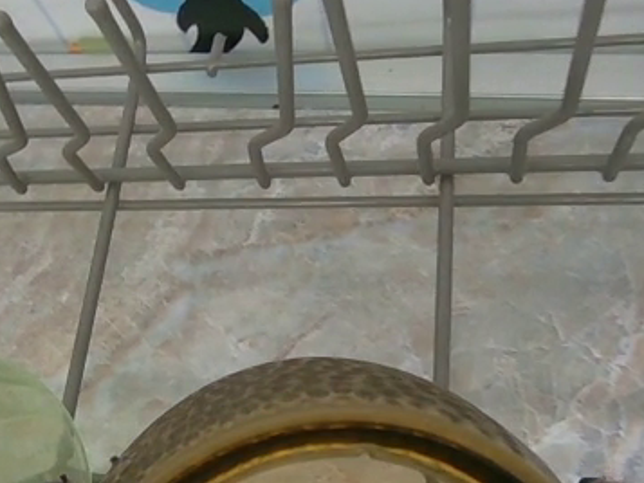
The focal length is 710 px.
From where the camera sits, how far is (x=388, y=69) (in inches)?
11.02

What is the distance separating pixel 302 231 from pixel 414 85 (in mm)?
71

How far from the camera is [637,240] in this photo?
233 mm

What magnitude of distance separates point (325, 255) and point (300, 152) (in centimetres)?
4.4

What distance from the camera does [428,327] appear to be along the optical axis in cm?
23.5

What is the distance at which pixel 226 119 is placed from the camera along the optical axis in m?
0.285

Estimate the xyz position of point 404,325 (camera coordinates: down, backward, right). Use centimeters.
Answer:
(2.8, -23.6, 2.8)

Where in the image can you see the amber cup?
(338, 408)

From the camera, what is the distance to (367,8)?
0.289m

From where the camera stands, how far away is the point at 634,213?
237 mm

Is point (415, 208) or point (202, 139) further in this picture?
point (202, 139)

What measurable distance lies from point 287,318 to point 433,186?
70 mm

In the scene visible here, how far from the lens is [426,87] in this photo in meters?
0.270

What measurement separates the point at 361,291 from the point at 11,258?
0.462 ft

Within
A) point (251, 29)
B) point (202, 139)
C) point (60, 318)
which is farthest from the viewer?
point (251, 29)

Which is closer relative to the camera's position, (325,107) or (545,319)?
(545,319)

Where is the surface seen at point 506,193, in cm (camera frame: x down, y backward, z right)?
(-1.7, -24.9, 6.4)

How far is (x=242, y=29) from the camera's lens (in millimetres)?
312
